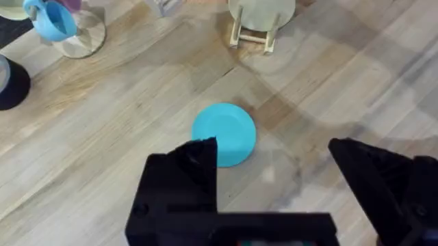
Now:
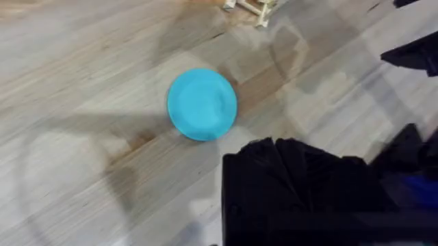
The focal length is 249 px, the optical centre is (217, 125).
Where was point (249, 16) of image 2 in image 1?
[256, 46]
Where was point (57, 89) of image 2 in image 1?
[110, 144]
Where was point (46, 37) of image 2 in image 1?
[100, 108]
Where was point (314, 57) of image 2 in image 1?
[334, 65]
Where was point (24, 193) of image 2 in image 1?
[96, 225]
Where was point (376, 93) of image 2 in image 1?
[427, 83]
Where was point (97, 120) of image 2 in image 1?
[140, 162]
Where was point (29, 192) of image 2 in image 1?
[98, 223]
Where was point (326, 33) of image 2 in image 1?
[344, 37]
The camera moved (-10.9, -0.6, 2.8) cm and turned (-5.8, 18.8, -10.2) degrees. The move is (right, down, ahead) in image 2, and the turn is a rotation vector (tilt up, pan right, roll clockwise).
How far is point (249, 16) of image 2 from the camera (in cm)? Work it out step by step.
In image 1: (256, 46)
Lens distortion: small
With the camera's turn undone = (256, 46) rotated by (5.8, -18.8, 10.2) degrees = (190, 19)
Shift in x = 190 − 249 = -59 px
Pixels from centre = 190 − 217 = -27 px
Depth = (focal length × move right − pixels from centre × move ahead) / shift = (249 × (-10.9) − (-27) × 2.8) / (-59) = (-2714.1 − (-75.6)) / (-59) = -2638.5 / (-59) = 44.7 cm
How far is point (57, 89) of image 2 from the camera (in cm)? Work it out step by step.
In image 1: (110, 144)
Lens distortion: small
With the camera's turn undone = (110, 144) rotated by (5.8, -18.8, 10.2) degrees = (-7, 88)
Shift in x = -7 − 57 = -64 px
Pixels from centre = -7 − 217 = -224 px
Depth = (focal length × move right − pixels from centre × move ahead) / shift = (249 × (-10.9) − (-224) × 2.8) / (-64) = (-2714.1 − (-627.2)) / (-64) = -2086.9 / (-64) = 32.6 cm
